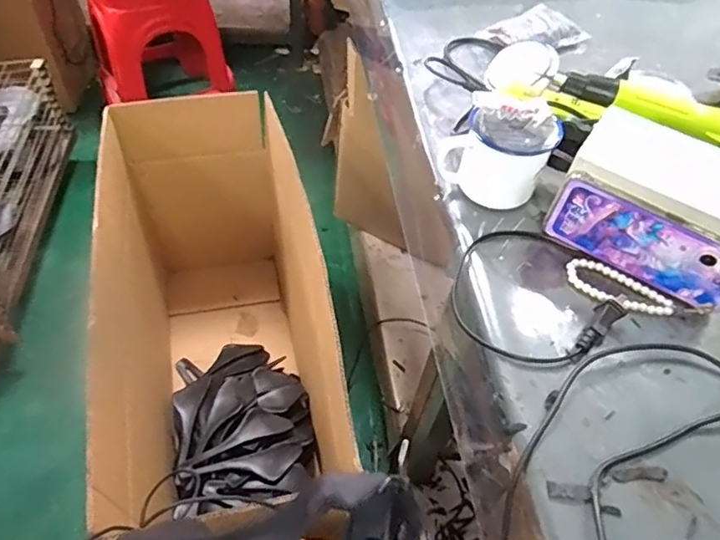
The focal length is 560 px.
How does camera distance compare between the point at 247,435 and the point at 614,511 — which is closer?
the point at 614,511

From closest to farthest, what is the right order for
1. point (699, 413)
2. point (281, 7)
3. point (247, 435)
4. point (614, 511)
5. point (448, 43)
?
point (614, 511) < point (699, 413) < point (448, 43) < point (247, 435) < point (281, 7)

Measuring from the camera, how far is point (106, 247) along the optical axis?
97.9cm

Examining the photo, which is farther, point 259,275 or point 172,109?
point 259,275

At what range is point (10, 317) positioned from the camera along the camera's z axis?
1.253 metres

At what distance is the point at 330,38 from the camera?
1.909 meters

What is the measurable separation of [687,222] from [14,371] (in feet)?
4.568

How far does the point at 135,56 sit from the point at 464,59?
3.867ft

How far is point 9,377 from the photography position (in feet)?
4.215

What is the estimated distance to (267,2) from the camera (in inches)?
80.40

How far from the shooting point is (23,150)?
4.526ft

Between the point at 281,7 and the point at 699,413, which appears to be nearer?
the point at 699,413

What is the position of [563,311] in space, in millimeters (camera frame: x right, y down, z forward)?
(183, 37, 511)

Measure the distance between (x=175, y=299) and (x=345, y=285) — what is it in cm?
45.3

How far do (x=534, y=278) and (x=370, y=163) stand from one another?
77.7cm

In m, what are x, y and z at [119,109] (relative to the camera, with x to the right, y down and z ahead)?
(-0.476, -0.318, 1.082)

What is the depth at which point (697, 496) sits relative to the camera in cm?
41.6

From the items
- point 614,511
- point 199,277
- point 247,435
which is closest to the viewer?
point 614,511

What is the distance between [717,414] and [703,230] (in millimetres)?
148

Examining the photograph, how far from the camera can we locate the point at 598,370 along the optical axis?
0.480m

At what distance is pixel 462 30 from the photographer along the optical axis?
80.4 cm

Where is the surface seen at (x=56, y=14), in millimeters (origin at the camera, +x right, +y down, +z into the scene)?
(-936, -787, 1682)

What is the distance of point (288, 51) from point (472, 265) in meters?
1.831
